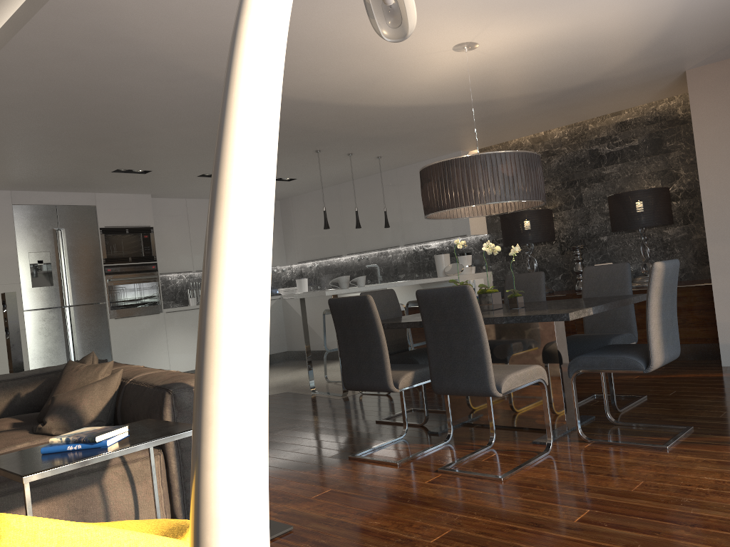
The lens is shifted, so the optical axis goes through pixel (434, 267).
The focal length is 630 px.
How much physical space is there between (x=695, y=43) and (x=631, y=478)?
10.8 feet

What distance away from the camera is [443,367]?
3.23 m

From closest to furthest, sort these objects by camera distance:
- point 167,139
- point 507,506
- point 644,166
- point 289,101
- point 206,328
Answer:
point 206,328 < point 507,506 < point 289,101 < point 167,139 < point 644,166

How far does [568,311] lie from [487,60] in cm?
209

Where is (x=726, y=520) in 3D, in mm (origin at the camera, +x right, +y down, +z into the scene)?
(1082, 939, 2324)

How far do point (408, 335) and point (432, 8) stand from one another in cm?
369

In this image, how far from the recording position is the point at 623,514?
8.14ft

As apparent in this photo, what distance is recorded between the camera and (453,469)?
3249 millimetres

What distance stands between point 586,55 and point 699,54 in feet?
3.26

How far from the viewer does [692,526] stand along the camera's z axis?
2.30 metres

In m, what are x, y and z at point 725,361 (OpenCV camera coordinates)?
(2.42, 0.78, 5.22)

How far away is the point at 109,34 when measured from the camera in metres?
3.34

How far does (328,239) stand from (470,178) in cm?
581

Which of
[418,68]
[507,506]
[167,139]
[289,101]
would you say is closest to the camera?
[507,506]

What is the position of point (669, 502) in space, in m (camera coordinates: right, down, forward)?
(0.96, 0.96, 2.55)

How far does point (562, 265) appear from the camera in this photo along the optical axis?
23.7 ft

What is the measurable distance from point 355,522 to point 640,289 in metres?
4.01

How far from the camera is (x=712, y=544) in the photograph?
7.05 ft

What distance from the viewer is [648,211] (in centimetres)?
596

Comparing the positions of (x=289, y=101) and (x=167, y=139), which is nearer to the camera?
(x=289, y=101)

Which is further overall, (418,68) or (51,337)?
(51,337)

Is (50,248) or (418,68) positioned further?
(50,248)

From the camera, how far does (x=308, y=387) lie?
6643 mm
